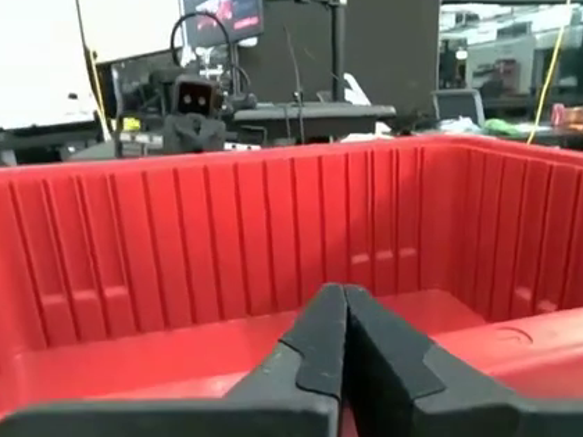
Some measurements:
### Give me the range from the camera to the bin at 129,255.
14.3in.

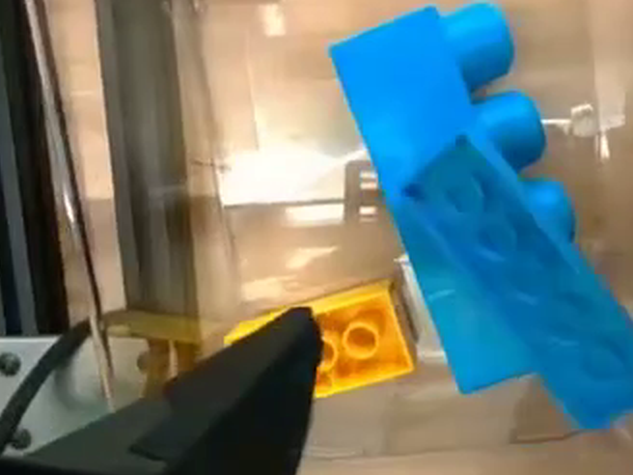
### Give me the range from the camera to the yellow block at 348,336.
9.2in.

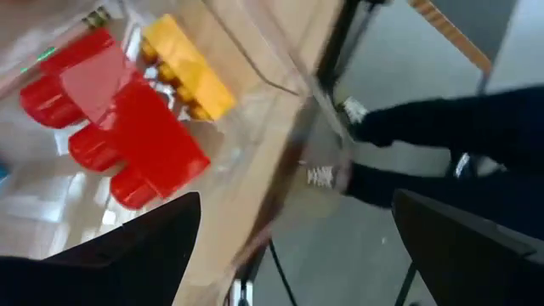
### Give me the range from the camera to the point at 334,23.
9.6in.

